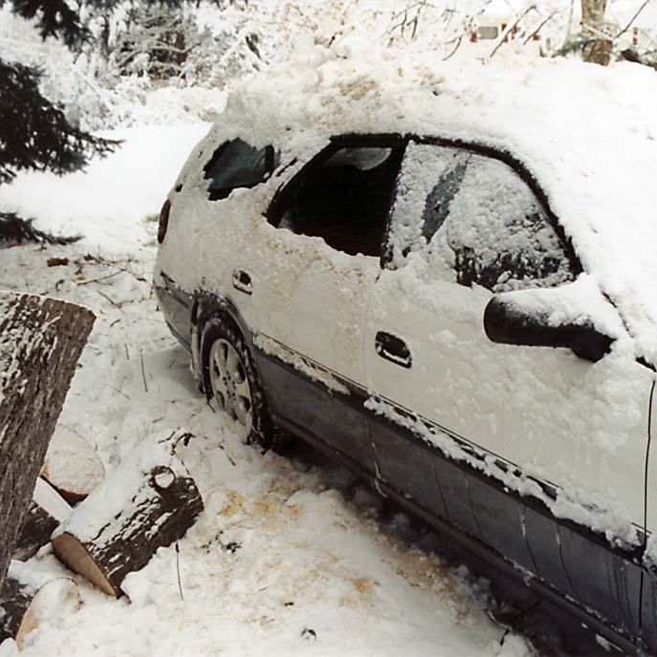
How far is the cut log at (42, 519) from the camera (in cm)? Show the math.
Edges: (48, 482), (19, 560)
Physical size ≈ 34.6 cm
Apparent size = √((48 - 19)² + (560 - 482)²) = 83 px
Focal length ≈ 640 px
Depth = focal length × physical size / apparent size = 640 × 34.6 / 83 = 266.8 cm
